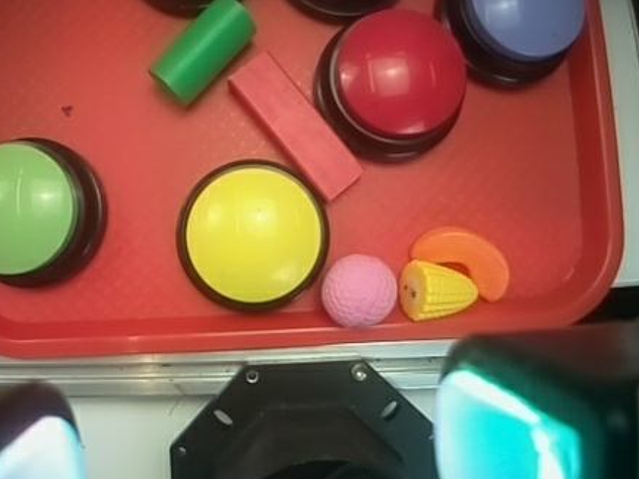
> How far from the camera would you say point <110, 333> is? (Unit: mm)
269 mm.
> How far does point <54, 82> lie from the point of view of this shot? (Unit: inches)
10.9 in.
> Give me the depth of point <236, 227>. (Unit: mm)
254 mm.
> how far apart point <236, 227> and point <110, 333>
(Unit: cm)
10.0 cm.
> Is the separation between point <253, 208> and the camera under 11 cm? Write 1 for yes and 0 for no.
0
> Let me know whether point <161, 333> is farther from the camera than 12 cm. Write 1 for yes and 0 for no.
1
